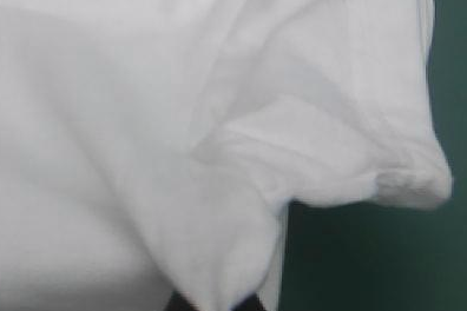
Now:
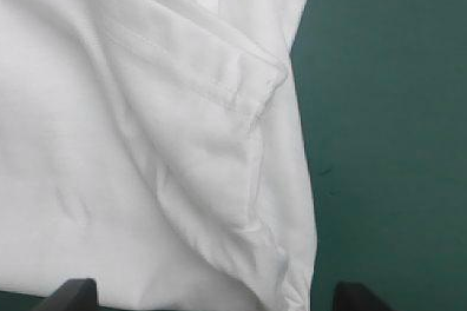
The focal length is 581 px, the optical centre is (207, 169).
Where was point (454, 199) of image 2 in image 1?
out of view
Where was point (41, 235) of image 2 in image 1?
out of view
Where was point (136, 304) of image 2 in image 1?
out of view
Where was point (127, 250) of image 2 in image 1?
out of view
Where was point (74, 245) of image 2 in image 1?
out of view
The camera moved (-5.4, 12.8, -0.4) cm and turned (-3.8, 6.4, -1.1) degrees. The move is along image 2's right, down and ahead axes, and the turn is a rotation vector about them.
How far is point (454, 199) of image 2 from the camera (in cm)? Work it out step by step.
Match in image 1: out of view, so can't triangulate
Depth by eye ≈ 24.9 cm
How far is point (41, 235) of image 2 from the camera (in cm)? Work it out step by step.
Match in image 1: out of view, so can't triangulate
Depth by eye ≈ 26.6 cm
